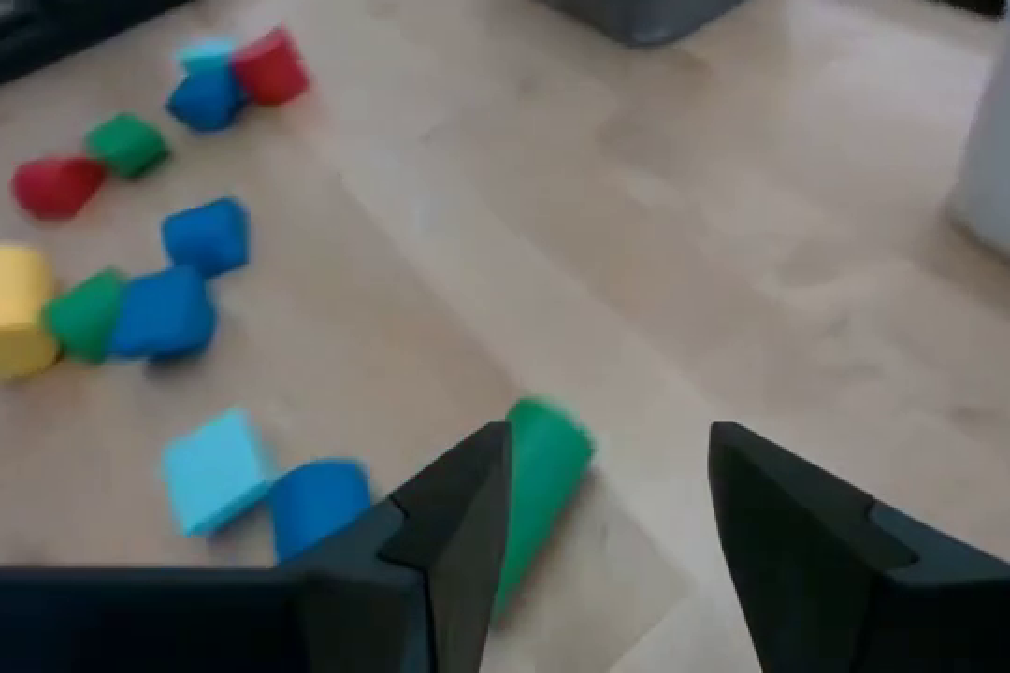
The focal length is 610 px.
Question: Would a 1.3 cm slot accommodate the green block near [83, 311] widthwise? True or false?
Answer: false

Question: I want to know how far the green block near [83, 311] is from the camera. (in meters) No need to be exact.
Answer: Close to 0.25 m.

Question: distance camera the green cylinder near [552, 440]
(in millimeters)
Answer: About 176 mm from the camera.

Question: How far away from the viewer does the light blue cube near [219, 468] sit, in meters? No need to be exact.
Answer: The camera is 0.20 m from the light blue cube near [219, 468].

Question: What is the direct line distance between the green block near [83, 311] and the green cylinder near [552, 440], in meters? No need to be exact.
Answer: Around 0.22 m.

